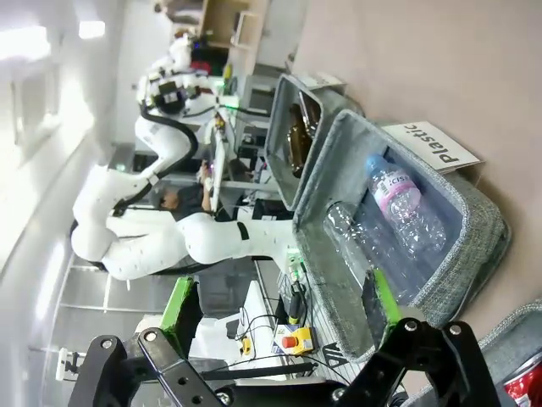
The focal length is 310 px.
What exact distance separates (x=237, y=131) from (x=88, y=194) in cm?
159.0

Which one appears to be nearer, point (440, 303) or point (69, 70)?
point (440, 303)

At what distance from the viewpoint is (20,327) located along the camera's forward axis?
1.967 meters

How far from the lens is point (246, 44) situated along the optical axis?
1.953 m

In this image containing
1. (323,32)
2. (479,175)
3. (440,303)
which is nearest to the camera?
(440,303)

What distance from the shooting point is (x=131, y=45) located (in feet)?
13.229

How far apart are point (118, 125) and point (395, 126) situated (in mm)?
5208

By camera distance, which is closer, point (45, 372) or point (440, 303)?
point (440, 303)

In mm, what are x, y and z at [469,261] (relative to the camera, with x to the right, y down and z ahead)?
(175, 45, 233)

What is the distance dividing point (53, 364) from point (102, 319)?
87.7 cm

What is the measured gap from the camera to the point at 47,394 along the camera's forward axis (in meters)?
2.068

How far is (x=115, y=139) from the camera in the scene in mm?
4695

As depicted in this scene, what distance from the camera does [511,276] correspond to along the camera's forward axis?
0.796 ft

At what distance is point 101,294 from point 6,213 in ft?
5.931

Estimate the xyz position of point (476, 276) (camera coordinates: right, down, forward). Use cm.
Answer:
(20.2, 6.5, 25.4)

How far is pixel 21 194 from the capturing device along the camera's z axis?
6.789ft

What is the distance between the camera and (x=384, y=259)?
0.440 m

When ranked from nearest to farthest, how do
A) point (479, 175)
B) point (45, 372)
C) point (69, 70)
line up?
point (479, 175) → point (45, 372) → point (69, 70)

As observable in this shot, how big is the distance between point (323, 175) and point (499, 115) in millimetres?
286

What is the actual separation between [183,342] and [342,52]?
627 millimetres

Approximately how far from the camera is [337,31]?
589 millimetres

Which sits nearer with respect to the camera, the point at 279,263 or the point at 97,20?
the point at 279,263

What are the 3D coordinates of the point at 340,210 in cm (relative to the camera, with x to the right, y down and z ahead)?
(11.8, 0.0, 51.9)
